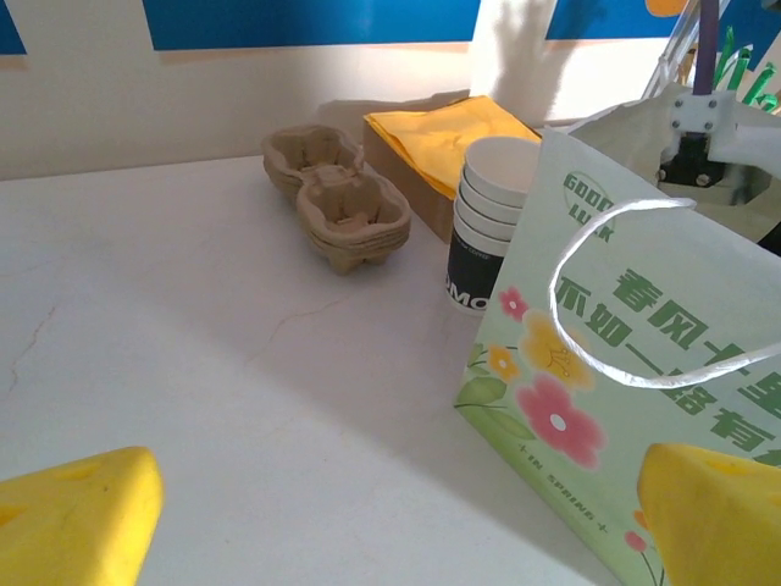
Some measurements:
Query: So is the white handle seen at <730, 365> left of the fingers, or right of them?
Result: Right.
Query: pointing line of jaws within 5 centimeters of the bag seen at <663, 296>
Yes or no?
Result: No.
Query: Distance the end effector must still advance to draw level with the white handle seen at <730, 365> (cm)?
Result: 8.8 centimeters.
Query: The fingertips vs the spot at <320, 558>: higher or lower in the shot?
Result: Higher.
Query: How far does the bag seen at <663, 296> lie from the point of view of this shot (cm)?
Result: 20.6 centimeters.
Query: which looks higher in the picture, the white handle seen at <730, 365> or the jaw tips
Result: The white handle seen at <730, 365>.
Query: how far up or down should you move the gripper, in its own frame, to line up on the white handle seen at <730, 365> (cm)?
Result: 3.5 centimeters down.
